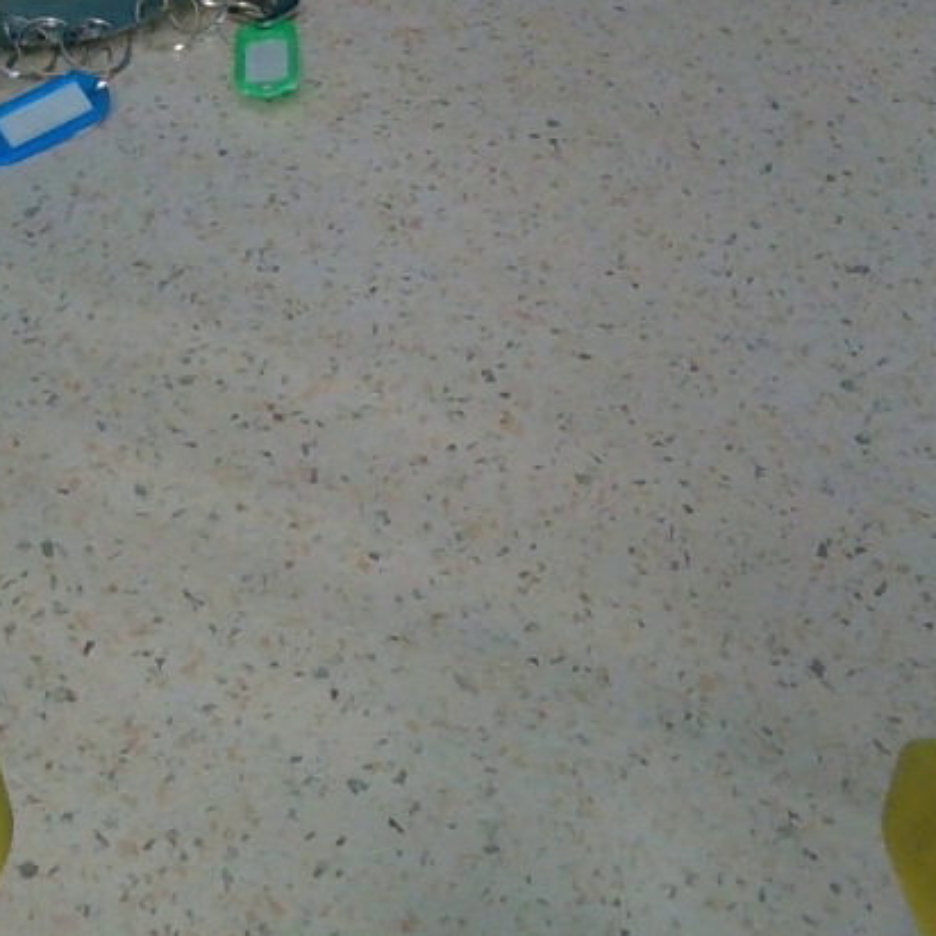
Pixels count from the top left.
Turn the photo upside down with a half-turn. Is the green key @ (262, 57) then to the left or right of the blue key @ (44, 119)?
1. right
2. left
2.
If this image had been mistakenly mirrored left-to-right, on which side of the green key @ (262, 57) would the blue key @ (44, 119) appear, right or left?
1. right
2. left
1.
